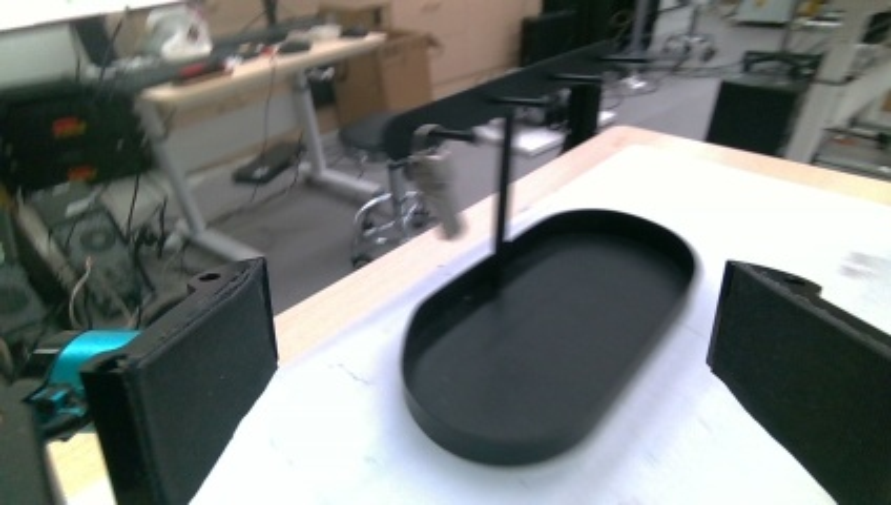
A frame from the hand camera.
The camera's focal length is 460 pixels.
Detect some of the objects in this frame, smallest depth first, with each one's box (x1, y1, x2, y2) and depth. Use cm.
1. black tray: [401, 210, 696, 465], 35.0 cm
2. wooden desk: [53, 126, 891, 494], 43.2 cm
3. wooden desk: [137, 34, 385, 261], 110.7 cm
4. black office chair: [338, 112, 431, 267], 163.3 cm
5. black box: [706, 76, 807, 156], 191.7 cm
6. black box: [0, 80, 151, 191], 193.3 cm
7. cardboard box: [334, 29, 433, 124], 214.6 cm

